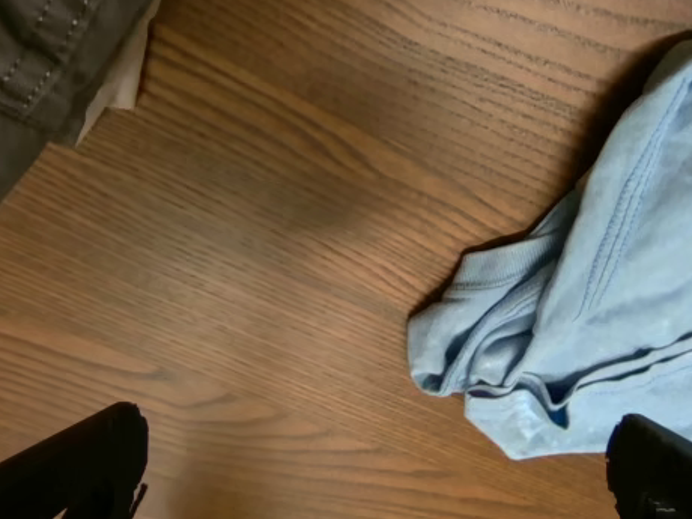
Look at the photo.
### Find the depth of the spot at pixel [187, 370]. Answer in metres. Leave out the unit.
0.27

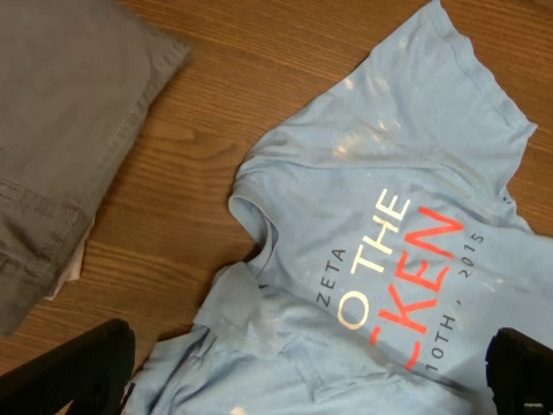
### Find the depth of the spot at pixel [247, 209]. Answer in metres. Leave out the unit.
0.37

